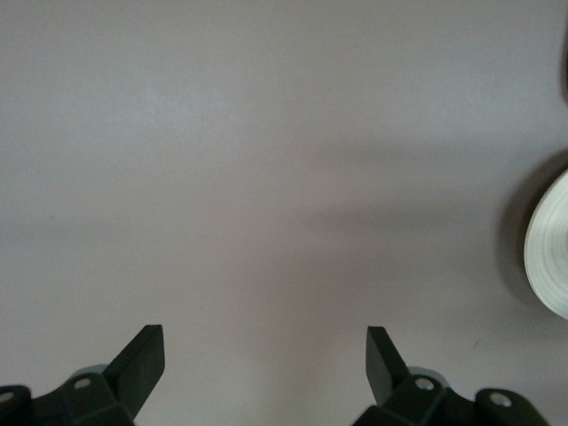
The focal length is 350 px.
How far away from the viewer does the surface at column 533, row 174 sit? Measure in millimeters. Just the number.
540
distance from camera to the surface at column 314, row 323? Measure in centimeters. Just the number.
59.3
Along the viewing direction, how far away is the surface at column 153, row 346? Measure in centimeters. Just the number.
14.1
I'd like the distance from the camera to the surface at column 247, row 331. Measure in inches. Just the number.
23.4
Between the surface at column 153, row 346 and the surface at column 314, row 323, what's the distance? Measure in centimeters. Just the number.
48.1
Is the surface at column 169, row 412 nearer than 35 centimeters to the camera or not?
no
